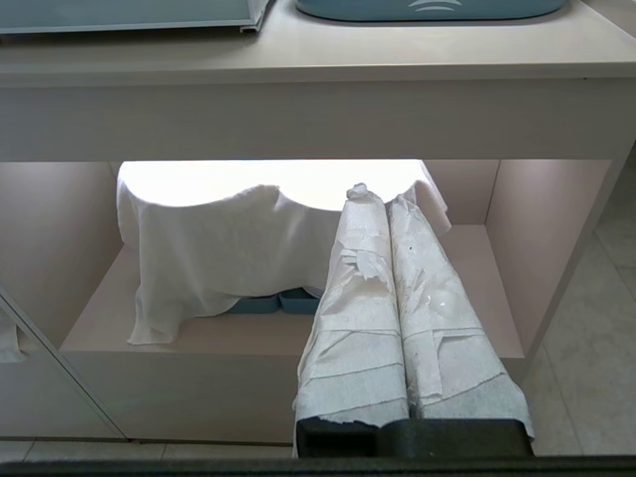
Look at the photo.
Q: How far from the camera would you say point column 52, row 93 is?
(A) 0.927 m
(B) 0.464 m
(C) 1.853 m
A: B
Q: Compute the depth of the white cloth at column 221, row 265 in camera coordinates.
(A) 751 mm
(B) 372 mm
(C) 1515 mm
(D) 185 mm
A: A
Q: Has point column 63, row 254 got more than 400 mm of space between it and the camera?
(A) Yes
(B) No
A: A
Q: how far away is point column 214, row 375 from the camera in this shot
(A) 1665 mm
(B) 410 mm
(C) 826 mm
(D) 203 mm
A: C
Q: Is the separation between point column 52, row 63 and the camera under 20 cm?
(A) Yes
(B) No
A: B
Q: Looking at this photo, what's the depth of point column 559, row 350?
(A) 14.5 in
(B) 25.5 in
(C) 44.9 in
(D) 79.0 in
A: C
